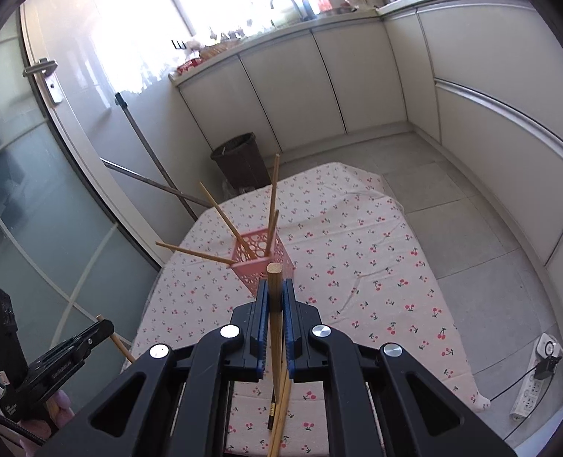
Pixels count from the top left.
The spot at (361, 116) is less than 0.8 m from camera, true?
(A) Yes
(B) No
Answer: B
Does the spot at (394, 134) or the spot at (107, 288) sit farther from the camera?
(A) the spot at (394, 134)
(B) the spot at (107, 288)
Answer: A
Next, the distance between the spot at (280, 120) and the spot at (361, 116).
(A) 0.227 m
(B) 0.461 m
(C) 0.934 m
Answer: B
